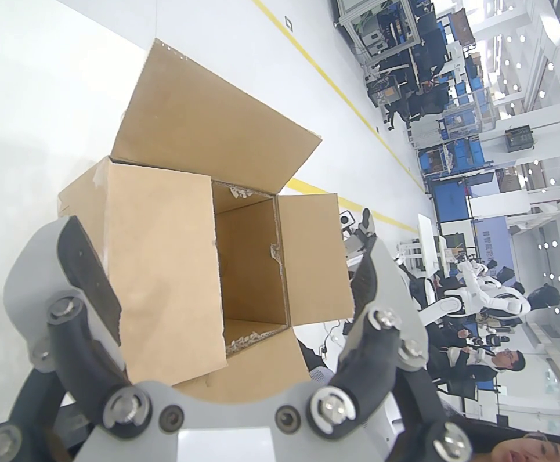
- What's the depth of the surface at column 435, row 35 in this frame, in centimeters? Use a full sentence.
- The camera is separated from the surface at column 435, row 35 by 460.0 cm.
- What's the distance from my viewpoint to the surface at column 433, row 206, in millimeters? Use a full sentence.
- In camera coordinates, the surface at column 433, row 206 has a depth of 7718 mm.
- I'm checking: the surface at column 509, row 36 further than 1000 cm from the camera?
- No.
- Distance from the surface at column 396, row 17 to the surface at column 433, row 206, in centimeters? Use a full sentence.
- The actual distance between the surface at column 433, row 206 and the surface at column 396, row 17 is close to 486.2 cm.
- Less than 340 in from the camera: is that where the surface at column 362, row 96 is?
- Yes.
